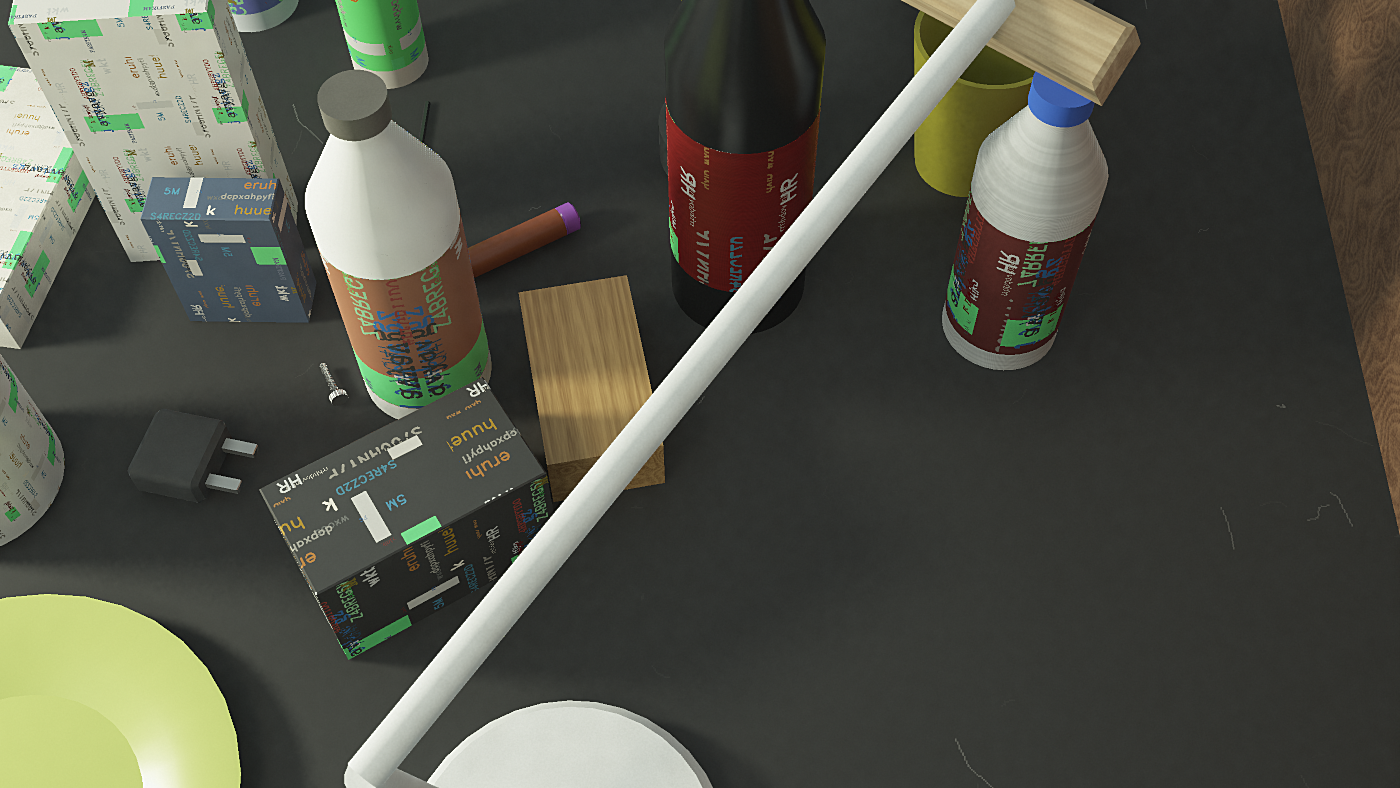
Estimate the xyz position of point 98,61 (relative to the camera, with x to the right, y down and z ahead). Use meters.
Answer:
(-0.296, -0.163, 0.747)

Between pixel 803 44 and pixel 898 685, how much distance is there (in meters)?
0.308

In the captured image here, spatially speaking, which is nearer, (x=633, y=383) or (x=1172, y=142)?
(x=633, y=383)

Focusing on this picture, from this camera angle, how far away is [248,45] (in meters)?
0.973

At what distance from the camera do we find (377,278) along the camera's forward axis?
2.331 feet

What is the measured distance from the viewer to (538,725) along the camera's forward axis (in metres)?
0.708

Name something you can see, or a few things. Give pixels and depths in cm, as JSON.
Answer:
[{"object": "charger", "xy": [186, 456], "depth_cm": 78.4}, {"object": "bottle", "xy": [1025, 230], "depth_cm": 73.6}]

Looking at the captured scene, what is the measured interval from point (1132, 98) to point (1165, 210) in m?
0.090

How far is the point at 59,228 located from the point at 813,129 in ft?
1.451

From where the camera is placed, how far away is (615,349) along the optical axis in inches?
31.42

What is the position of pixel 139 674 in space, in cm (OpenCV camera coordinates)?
(-26.9, 13.4, 72.9)

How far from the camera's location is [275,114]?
0.941 metres

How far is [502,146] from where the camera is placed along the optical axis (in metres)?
0.926

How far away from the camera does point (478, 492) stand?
0.710 meters

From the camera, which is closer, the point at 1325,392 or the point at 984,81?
the point at 1325,392

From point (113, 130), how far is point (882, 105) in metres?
0.447

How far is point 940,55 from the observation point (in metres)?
0.515

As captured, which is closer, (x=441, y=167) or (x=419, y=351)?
(x=441, y=167)
